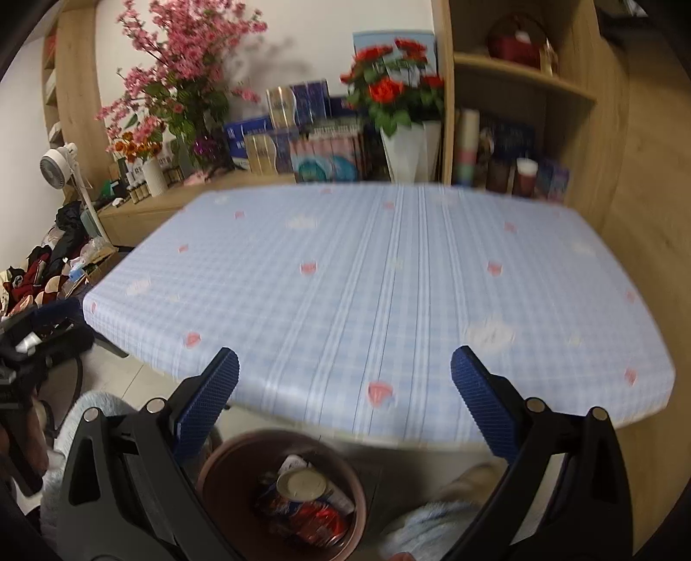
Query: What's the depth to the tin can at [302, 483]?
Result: Around 15.4 in.
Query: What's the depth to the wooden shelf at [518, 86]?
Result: Around 23.5 in.
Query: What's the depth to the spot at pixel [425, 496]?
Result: Around 18.3 in.
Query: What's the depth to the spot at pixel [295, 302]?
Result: Around 14.1 in.
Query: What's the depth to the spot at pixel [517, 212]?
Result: Around 20.5 in.
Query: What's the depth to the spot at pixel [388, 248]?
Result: Around 17.3 in.
